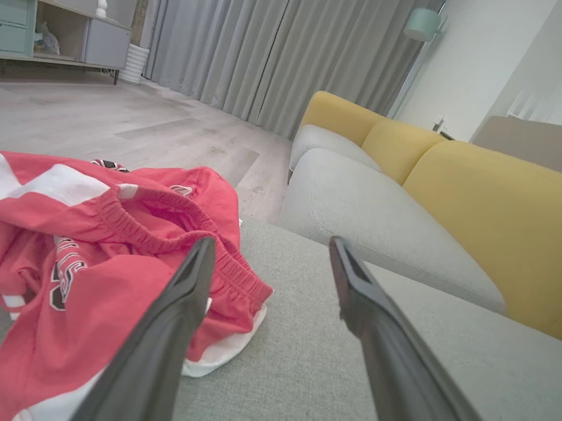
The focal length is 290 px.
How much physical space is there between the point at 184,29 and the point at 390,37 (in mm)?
2351

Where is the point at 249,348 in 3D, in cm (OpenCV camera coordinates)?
(-2.5, 11.1, 22.2)

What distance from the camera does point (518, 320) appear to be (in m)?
0.714

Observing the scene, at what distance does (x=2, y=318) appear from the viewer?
0.172m

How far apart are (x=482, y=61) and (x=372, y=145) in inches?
35.83

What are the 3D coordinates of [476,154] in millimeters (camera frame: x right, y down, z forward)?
(830, -240, 1236)

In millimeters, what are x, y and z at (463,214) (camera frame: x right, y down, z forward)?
(685, 17, 1085)

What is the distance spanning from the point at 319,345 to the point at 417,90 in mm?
3275

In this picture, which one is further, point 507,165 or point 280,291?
point 507,165

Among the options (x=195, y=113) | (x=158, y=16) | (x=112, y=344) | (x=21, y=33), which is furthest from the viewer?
(x=158, y=16)

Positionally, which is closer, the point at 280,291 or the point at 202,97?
the point at 280,291

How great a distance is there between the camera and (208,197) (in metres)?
0.323

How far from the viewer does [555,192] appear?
795mm

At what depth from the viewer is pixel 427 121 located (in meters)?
2.441

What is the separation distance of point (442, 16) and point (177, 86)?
308.3 centimetres

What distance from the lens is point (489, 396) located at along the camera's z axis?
0.275m

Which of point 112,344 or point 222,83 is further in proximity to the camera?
point 222,83

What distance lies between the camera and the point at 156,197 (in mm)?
236

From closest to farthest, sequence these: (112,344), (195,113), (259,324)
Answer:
1. (112,344)
2. (259,324)
3. (195,113)

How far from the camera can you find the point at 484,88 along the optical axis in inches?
72.44

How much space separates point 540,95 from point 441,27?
1840mm

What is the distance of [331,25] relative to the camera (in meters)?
3.244

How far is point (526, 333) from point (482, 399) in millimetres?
291
